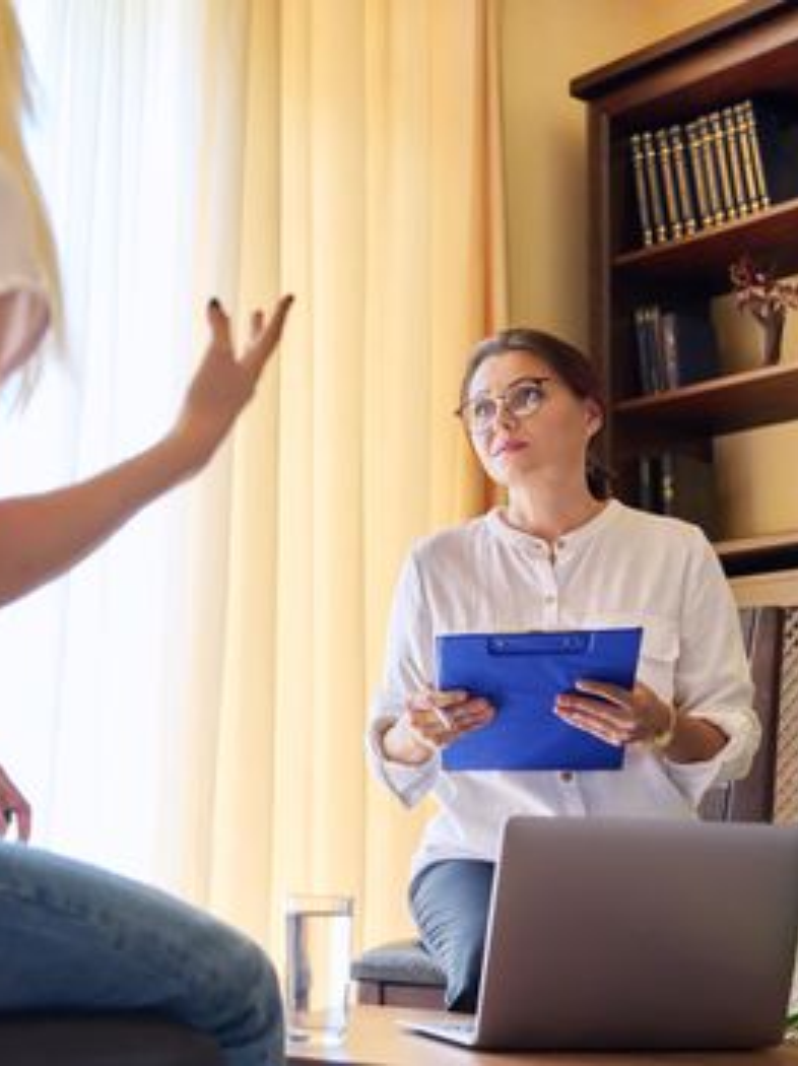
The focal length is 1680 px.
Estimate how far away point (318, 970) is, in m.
1.541
